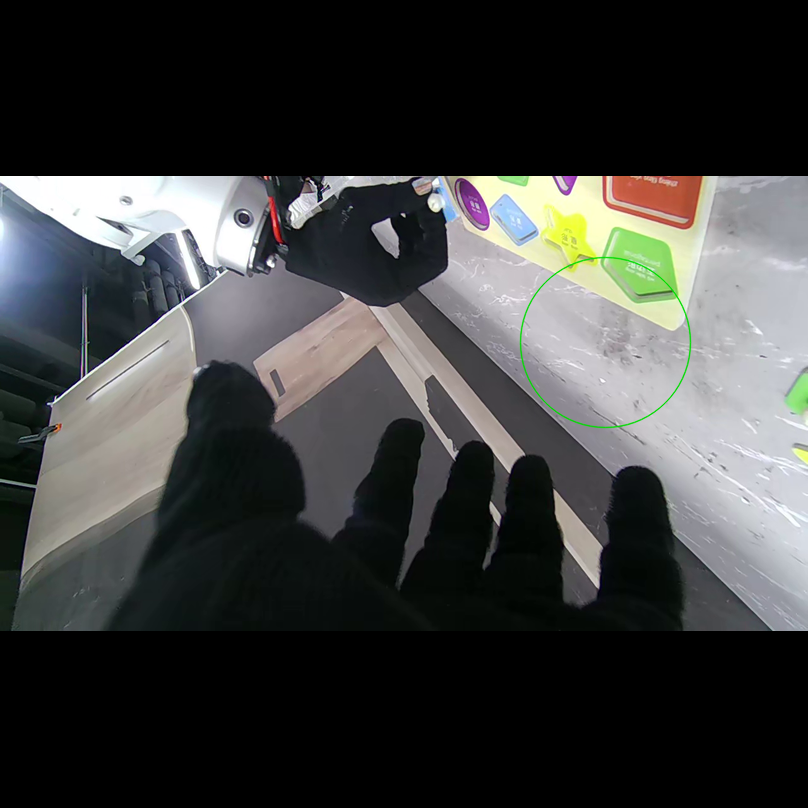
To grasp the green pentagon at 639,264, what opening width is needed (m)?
0.044 m.
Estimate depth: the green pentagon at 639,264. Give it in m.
0.194 m.
